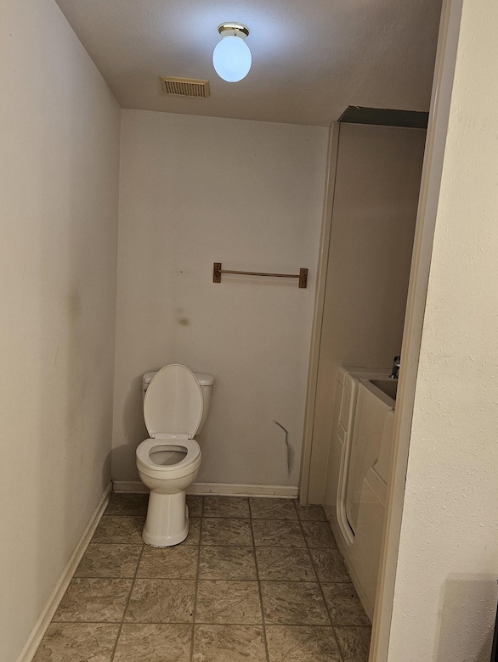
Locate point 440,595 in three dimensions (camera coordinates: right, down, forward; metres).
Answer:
(0.59, 0.82, 1.58)

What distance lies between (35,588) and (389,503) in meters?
1.25

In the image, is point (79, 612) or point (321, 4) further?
point (79, 612)

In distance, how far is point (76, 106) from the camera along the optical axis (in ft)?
6.63

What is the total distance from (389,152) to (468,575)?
2.11 meters

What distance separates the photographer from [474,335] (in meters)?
1.47

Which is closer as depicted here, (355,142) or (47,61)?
(47,61)

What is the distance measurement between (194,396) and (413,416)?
60.4 inches

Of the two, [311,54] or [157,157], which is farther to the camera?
[157,157]

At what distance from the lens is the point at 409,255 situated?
2881 mm

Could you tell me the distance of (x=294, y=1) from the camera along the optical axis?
161 centimetres

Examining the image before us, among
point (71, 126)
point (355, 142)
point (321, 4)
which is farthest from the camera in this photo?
point (355, 142)

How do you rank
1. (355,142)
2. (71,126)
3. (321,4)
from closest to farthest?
1. (321,4)
2. (71,126)
3. (355,142)

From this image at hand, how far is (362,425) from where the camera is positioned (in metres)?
2.36

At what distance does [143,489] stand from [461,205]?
243cm

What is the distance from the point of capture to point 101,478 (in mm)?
2815

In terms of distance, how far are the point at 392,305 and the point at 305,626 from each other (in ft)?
5.53

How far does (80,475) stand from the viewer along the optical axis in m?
2.34

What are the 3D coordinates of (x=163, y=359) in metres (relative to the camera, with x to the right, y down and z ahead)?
(-0.50, 0.17, 3.01)

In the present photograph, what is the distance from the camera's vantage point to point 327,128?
287cm

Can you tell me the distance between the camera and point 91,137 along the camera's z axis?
2.25 meters

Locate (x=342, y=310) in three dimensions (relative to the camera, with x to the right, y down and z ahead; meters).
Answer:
(0.52, -0.12, 2.88)

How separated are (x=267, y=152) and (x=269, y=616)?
7.56ft
